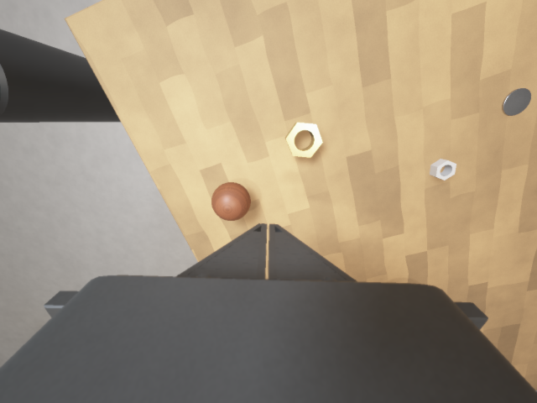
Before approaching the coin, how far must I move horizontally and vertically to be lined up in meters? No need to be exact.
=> right: 0.24 and up: 0.06
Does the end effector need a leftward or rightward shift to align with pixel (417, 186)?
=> right
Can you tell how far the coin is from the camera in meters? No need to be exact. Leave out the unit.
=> 0.20
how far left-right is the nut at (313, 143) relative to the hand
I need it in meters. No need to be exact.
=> right: 0.04
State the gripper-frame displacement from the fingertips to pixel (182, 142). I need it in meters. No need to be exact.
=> left: 0.10, up: 0.02 and forward: 0.13
